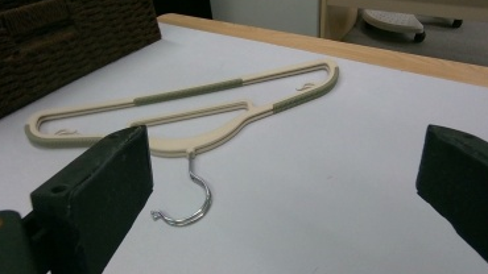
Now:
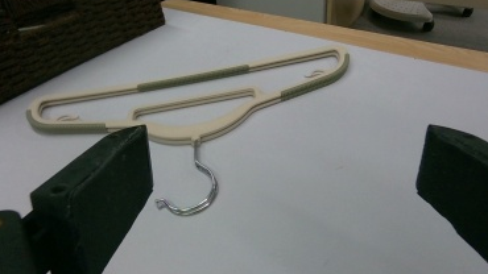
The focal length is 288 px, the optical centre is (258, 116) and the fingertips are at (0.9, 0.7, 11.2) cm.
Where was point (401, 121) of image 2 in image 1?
[390, 132]
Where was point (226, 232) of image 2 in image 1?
[220, 241]
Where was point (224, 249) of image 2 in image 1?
[218, 258]
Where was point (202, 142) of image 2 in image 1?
[196, 154]
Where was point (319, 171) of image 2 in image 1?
[312, 181]
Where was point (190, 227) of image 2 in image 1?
[185, 236]
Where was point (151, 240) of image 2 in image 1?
[146, 250]
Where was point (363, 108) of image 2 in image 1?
[352, 119]
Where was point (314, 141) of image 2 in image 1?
[306, 152]
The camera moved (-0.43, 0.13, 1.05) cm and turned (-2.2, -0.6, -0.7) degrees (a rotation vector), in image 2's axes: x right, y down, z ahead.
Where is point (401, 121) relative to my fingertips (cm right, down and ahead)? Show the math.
In image 1: (390, 132)
Lens distortion: small
Corrected for the turn = (390, 132) rotated by (2.2, 0.6, 0.7) degrees = (393, 123)
Shift in x = 393 − 401 = -8 px, too small to triangulate
Depth by eye ≈ 29.1 cm
Right of the camera ≈ 14.6 cm
Down from the camera ≈ 0.5 cm
From the fingertips = (right, down, depth) − fingertips = (14.6, 0.5, 29.1) − (0.9, 0.7, 11.2) = (13.7, -0.2, 17.9) cm
Between the fingers? no
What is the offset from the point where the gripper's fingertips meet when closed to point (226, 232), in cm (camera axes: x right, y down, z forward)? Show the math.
In image 1: (220, 241)
Lens distortion: small
Corrected for the turn = (220, 241) rotated by (2.2, 0.6, 0.7) degrees = (222, 227)
Shift in y = 227 − 232 = -5 px, too small to triangulate
Depth by eye ≈ 21.9 cm
Right of the camera = (x − centre x) × depth ÷ focal length = (226 − 258) × 21.9 ÷ 288 = -2.4 cm
Down from the camera = (y − centre y) × depth ÷ focal length = (232 − 116) × 21.9 ÷ 288 = 8.8 cm
From the fingertips = (right, down, depth) − fingertips = (-2.4, 8.8, 21.9) − (0.9, 0.7, 11.2) = (-3.3, 8.1, 10.7) cm
Between the fingers? no
